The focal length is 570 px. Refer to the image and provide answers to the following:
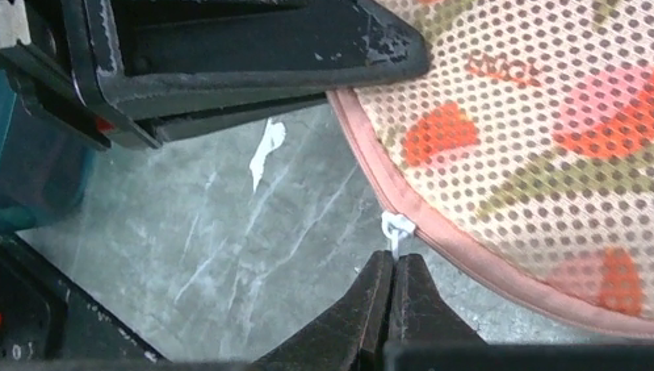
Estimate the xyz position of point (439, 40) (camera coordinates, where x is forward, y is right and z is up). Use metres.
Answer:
(0.156, 0.031, 0.040)

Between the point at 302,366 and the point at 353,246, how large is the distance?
0.498 feet

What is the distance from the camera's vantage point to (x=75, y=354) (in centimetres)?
37.0

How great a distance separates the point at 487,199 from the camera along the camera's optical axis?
0.14 meters

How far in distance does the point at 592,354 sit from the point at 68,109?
144 mm

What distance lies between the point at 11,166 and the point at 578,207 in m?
0.31

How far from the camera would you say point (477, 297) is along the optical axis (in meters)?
0.19

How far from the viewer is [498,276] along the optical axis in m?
0.14

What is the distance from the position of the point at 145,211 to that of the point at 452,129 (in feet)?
0.73

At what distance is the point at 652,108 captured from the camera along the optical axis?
11.8 centimetres

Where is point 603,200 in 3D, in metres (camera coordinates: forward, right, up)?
(0.122, 0.063, -0.003)

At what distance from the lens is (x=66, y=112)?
0.15 meters

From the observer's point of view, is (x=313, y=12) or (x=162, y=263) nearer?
(x=313, y=12)

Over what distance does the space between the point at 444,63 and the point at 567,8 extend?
36 millimetres

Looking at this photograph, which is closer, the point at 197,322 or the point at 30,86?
the point at 30,86

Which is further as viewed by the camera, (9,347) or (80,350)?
(9,347)

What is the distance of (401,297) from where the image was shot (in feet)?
0.35

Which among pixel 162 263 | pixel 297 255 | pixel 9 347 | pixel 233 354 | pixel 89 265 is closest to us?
pixel 297 255

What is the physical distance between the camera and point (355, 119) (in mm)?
162

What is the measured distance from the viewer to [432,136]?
0.15 meters

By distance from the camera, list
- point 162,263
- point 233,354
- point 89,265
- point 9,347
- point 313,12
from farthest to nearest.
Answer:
point 9,347 → point 89,265 → point 162,263 → point 233,354 → point 313,12

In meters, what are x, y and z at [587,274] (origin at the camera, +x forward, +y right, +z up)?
(0.122, 0.060, -0.020)

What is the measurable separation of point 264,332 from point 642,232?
0.18 meters
